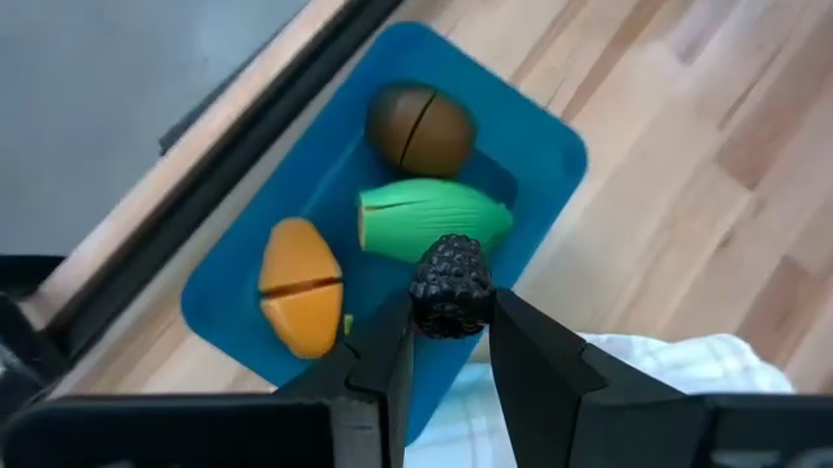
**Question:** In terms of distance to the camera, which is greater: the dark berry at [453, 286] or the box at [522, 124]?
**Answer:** Farther: the box

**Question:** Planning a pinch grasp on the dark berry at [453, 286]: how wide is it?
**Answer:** Maybe 2.0 cm.

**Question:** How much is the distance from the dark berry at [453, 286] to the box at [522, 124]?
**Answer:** Close to 16.0 cm.

